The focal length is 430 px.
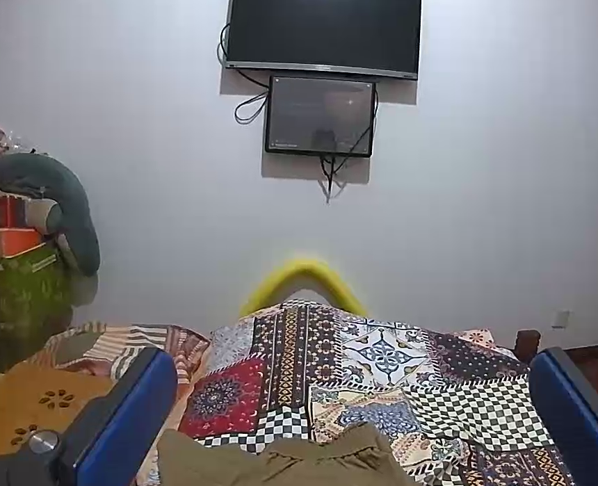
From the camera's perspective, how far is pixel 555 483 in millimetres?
452

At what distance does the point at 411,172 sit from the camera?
5.295ft

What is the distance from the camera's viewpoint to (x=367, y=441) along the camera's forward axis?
523mm

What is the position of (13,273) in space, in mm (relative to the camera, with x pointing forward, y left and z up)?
(1227, 985, -109)

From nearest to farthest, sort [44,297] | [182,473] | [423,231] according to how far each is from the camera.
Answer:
1. [182,473]
2. [44,297]
3. [423,231]

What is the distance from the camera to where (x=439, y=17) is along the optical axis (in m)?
1.48

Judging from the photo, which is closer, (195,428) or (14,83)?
(195,428)

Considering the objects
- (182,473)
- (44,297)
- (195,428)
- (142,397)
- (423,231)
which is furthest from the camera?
(423,231)

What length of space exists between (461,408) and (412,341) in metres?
0.24

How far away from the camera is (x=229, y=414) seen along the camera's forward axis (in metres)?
0.69

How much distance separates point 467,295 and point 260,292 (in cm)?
87.4

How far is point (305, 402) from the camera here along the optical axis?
2.261 feet

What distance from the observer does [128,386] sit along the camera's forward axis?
10.3 cm

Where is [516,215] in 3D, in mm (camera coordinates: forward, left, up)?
(1655, -926, 114)

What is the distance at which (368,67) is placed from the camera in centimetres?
146.8

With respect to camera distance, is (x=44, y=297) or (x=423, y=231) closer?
(x=44, y=297)

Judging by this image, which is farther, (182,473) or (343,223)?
(343,223)

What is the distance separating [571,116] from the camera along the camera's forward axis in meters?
1.56

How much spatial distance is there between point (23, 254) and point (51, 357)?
0.55 meters

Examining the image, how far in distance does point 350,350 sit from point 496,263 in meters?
1.14

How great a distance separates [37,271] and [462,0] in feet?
6.45

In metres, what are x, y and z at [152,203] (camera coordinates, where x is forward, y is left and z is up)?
(1.631, 0.585, 0.153)

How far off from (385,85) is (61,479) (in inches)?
65.23
